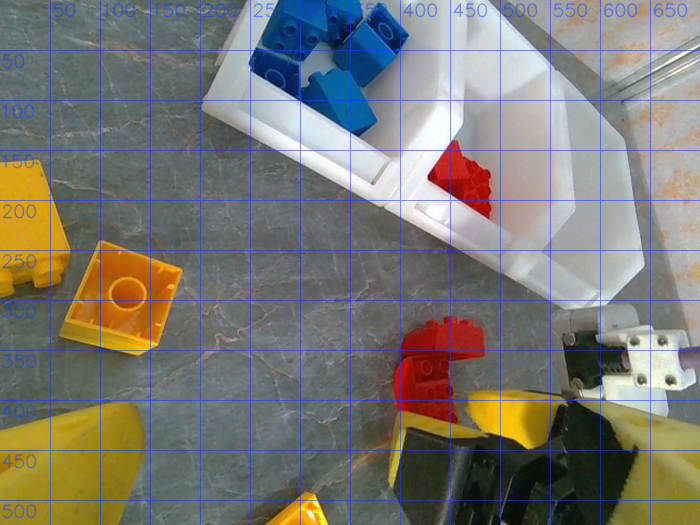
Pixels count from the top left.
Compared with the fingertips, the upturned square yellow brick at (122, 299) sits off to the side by 3.4 inches to the left.
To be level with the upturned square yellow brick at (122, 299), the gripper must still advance 2.8 inches.
